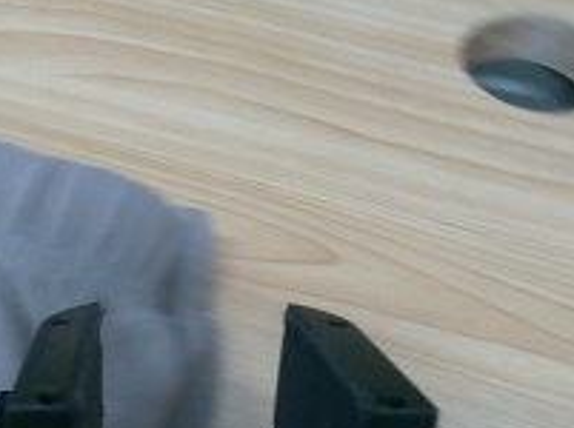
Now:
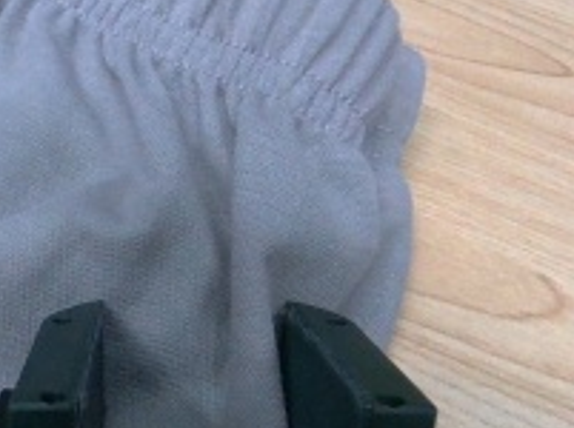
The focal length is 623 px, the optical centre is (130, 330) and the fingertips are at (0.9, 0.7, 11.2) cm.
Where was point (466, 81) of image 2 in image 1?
[246, 279]
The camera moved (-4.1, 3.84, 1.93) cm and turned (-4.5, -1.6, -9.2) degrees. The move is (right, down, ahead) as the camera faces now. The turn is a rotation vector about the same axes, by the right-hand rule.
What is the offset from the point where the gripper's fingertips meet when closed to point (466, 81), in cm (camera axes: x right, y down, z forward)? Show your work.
Match in image 1: (246, 279)
Lens distortion: small
Without the rotation = (246, 279) rotated by (4.5, 1.6, 9.2) degrees = (276, 250)
Parallax in x = 276 - 466 = -190 px
Pixels from centre = 276 - 130 = 146 px
Depth = (focal length * move right - pixels from centre * move ahead) / parallax = (623 * (-4.1) - 146 * 1.93) / (-190) = (-2554.3 - 281.78) / (-190) = -2836.08 / (-190) = 14.9 cm
Right of the camera = (x - centre x) * depth / focal length = (466 - 130) * 14.9 / 623 = 8.0 cm
Down from the camera = (y - centre y) * depth / focal length = (81 - 330) * 14.9 / 623 = -6.0 cm
From the fingertips = (right, down, depth) - fingertips = (8.0, -6.0, 14.9) - (0.9, 0.7, 11.2) = (7.1, -6.7, 3.7) cm
Between the fingers? no
